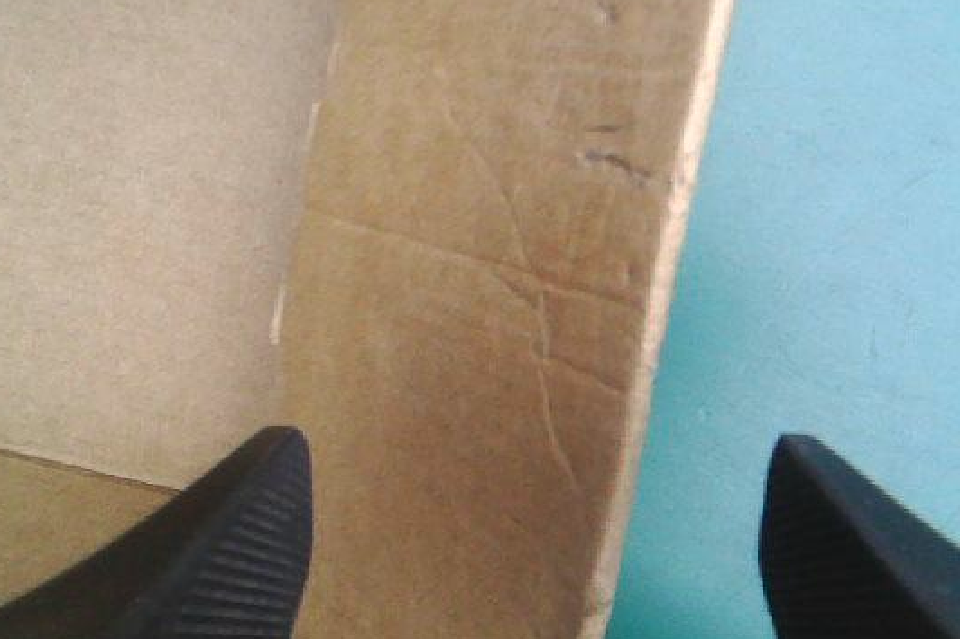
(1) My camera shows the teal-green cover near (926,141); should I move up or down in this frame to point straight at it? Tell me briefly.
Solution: The gripper should go up.
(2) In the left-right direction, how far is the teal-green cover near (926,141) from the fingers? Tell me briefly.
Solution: 9.8 centimeters to the right.
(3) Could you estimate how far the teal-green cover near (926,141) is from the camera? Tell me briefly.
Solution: It's 22.4 centimeters away.
